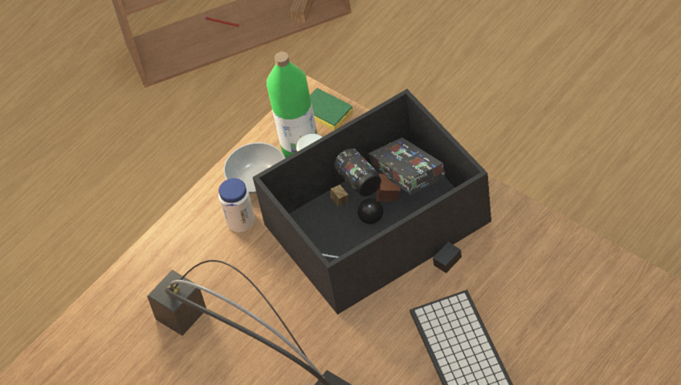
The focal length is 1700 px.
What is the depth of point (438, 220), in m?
3.555
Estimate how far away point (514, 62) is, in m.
4.951
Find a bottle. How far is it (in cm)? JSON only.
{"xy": [290, 103], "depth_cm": 367.7}
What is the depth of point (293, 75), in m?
3.645
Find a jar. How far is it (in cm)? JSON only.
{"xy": [357, 172], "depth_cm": 362.9}
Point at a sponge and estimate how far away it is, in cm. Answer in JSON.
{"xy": [329, 109], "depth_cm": 389.6}
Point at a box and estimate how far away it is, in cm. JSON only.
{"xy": [407, 166], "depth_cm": 362.3}
